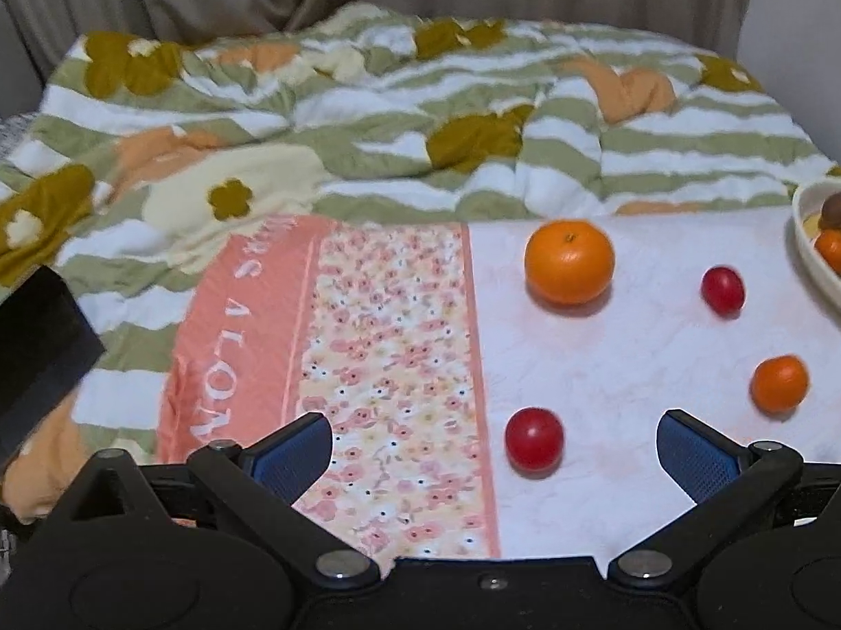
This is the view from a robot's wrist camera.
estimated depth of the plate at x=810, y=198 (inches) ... 15.6
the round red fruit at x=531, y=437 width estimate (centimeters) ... 2.9
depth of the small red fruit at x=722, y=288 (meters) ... 0.325
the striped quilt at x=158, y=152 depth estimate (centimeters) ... 69.7
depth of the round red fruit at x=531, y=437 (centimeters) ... 24.8
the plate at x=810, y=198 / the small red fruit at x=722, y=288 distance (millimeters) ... 173
